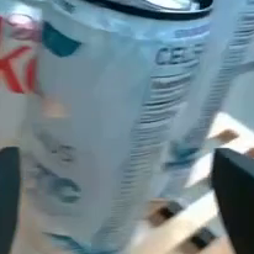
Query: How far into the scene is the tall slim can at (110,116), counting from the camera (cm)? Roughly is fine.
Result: 14 cm
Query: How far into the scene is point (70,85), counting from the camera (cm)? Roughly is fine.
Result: 14 cm
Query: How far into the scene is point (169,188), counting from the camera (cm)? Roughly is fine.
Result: 26 cm
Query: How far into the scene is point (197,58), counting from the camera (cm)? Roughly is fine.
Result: 13 cm
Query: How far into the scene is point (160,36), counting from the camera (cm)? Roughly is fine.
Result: 12 cm
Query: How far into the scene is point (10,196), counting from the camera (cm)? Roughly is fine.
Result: 9 cm
